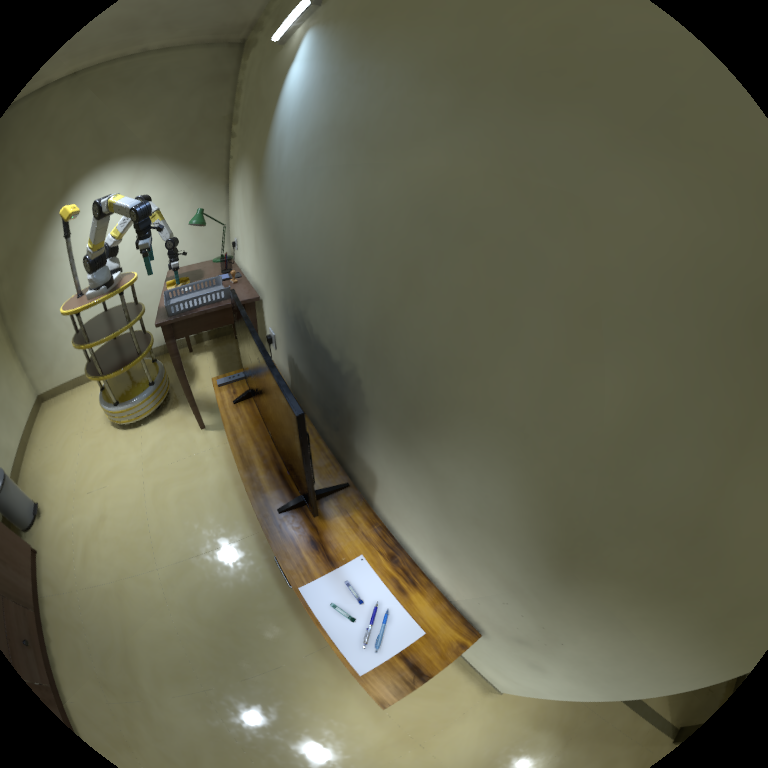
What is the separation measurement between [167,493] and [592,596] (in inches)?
67.65

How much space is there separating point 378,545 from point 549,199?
0.865m

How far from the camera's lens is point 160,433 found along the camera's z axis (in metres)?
1.386

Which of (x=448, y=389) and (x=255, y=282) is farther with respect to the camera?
(x=255, y=282)

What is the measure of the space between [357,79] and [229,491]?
1633 millimetres

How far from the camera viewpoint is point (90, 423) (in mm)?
1266

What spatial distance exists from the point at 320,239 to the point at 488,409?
0.541 metres

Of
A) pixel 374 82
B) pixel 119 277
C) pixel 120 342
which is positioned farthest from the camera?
pixel 120 342

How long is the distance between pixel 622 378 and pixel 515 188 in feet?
0.733

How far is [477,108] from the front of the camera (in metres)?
0.206

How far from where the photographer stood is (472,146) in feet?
0.785

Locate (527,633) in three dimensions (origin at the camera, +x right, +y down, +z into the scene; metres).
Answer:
(0.312, 0.542, 0.382)

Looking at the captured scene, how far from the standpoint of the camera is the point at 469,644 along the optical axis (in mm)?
500

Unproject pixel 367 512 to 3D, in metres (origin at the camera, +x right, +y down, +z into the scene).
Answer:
(-0.052, 0.402, 0.818)

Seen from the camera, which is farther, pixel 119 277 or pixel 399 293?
pixel 119 277

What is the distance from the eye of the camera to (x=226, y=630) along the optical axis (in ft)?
2.272

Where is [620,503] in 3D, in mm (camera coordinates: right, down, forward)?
(269, 136, 220)

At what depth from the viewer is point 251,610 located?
0.795 m

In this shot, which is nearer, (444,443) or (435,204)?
(435,204)

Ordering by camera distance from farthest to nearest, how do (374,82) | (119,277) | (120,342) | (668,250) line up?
(120,342), (119,277), (374,82), (668,250)

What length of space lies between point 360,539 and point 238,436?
59.9cm

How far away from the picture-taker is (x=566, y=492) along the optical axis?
0.928ft

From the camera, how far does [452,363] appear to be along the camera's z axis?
0.394m
